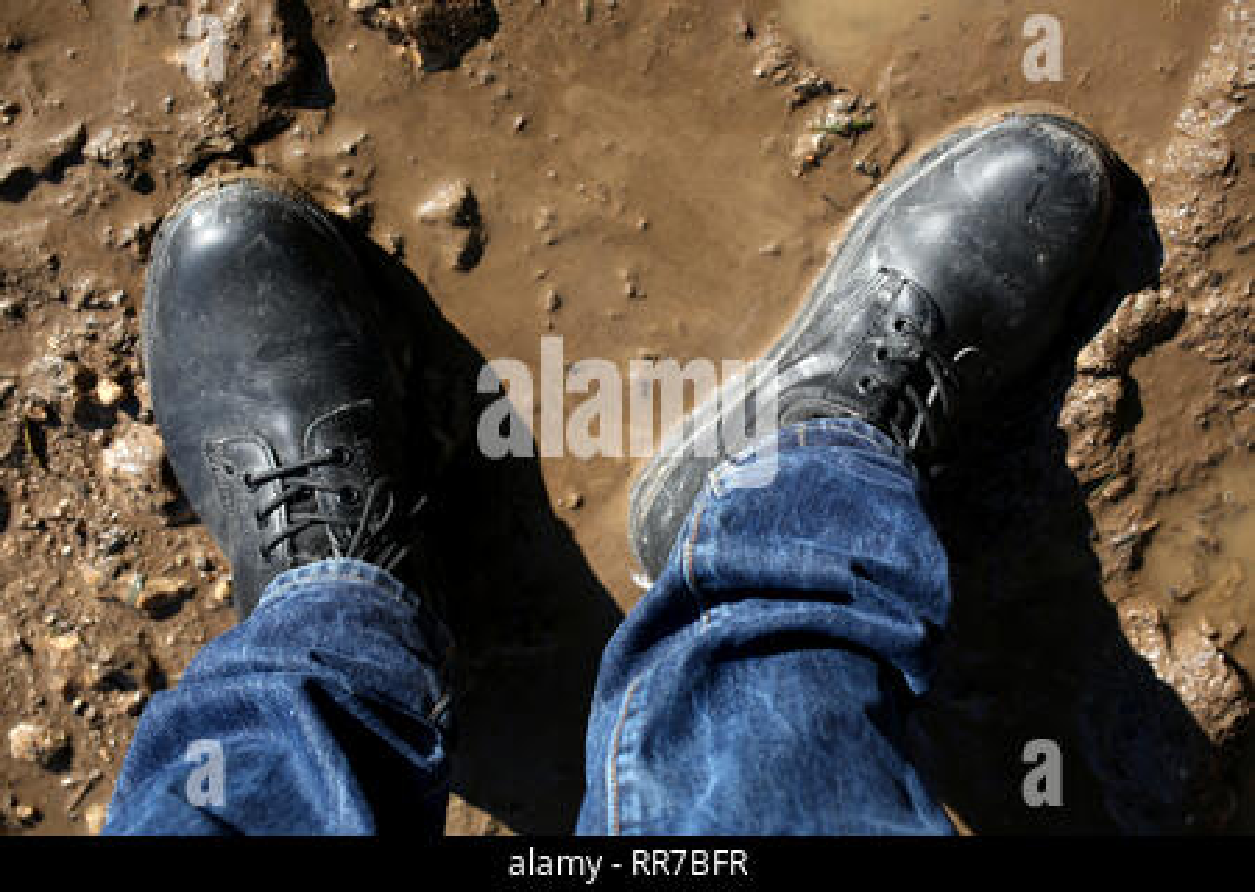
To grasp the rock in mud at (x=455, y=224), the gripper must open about 3.1 cm.
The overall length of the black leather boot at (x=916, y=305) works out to 30.4 cm.
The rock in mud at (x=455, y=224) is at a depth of 68.4 cm.
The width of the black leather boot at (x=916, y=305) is 10.6 cm.
